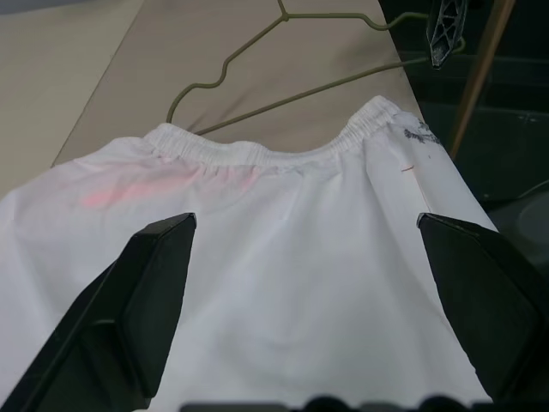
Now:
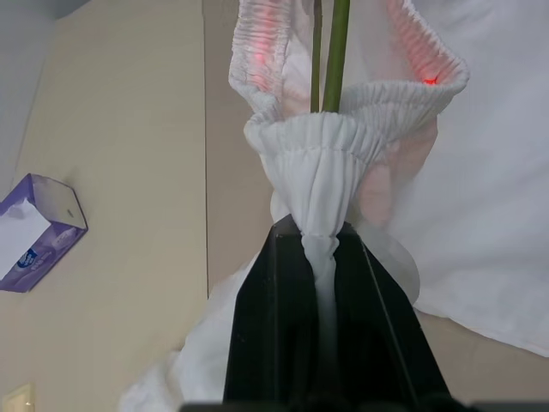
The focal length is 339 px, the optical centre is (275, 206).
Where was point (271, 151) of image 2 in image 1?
moved
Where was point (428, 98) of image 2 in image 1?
moved
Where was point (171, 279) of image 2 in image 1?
out of view
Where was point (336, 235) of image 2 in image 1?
on the gripper
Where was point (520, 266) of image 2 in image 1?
[273, 385]
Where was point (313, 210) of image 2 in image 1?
moved
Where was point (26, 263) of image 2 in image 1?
out of view
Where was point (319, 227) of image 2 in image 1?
moved
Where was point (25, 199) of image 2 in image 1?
out of view
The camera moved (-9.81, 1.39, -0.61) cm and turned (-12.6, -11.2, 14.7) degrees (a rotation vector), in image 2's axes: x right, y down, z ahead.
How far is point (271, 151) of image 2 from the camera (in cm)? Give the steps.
In image 1: it moved, so can't triangulate
Depth ≈ 7.9 cm
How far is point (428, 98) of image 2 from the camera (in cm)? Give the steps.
In image 1: it moved, so can't triangulate
Depth ≈ 9.2 cm
